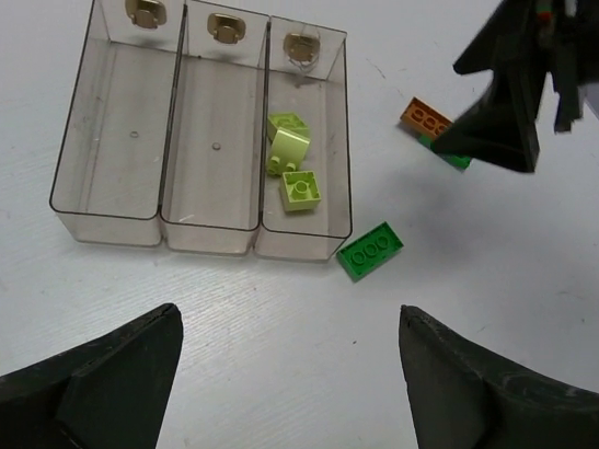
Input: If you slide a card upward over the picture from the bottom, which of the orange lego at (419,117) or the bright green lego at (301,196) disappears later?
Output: The orange lego
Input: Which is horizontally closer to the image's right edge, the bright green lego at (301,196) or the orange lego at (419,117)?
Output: The orange lego
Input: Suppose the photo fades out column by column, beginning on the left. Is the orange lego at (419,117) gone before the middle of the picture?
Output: No
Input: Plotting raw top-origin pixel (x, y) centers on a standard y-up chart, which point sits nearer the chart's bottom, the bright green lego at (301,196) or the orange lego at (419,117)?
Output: The orange lego
